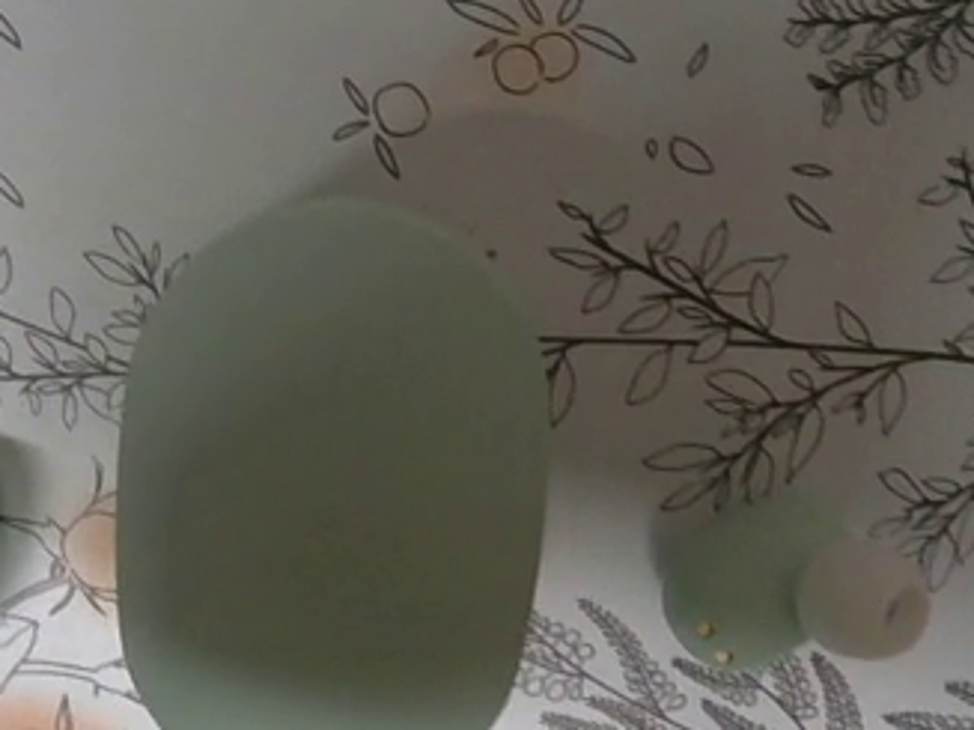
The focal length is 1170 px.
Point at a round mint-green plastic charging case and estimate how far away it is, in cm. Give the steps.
Position in the image: (335, 424)
Edge pixels: (121, 494), (544, 509)
Size in the image = √((544 − 121)² + (509 − 494)²) = 423 px
Physical size ≈ 3.8 cm
Depth = focal length × physical size ÷ size in the image = 1170 × 3.8 ÷ 423 = 10.5 cm
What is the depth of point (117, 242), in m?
0.13
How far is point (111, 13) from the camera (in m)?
0.12
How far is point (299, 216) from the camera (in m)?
0.10
